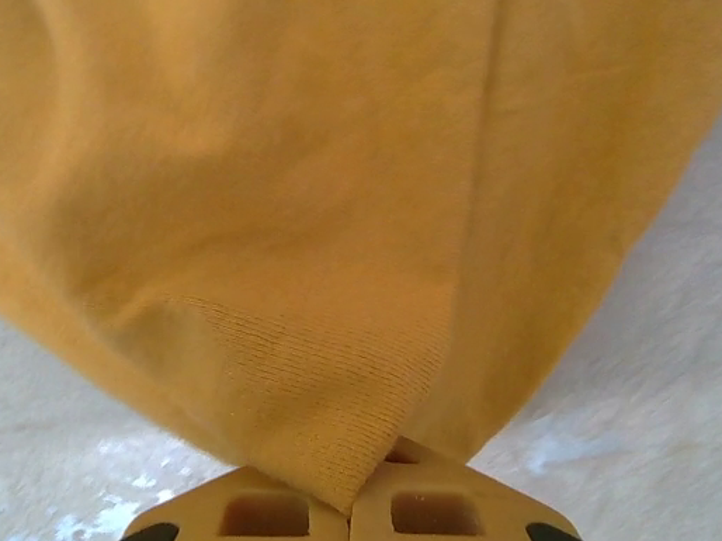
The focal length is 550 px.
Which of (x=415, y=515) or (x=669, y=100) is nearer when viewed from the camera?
(x=415, y=515)

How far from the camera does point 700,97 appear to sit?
0.099 metres

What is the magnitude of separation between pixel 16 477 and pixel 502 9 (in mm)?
140

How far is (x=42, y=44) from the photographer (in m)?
0.099

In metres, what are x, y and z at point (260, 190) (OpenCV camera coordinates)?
(-0.017, -0.014, 0.094)

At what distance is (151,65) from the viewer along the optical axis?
0.310 ft

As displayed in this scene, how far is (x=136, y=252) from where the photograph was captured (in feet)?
0.304

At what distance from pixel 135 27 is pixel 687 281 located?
113 millimetres

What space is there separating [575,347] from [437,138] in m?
0.051

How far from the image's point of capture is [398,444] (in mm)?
86

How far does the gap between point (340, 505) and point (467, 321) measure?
0.155 feet

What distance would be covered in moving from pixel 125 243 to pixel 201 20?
0.132 ft

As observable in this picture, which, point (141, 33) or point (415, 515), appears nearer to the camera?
point (415, 515)

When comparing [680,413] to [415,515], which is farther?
[680,413]

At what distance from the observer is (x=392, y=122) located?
0.320ft

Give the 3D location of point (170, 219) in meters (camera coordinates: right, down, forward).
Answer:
(-0.032, -0.009, 0.093)

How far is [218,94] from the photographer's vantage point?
0.304 ft

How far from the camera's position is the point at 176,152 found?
0.091 metres

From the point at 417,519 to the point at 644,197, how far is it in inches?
2.81

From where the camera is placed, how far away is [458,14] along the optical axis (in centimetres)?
9.4

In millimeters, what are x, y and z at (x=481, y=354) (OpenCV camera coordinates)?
(23, 16, 108)
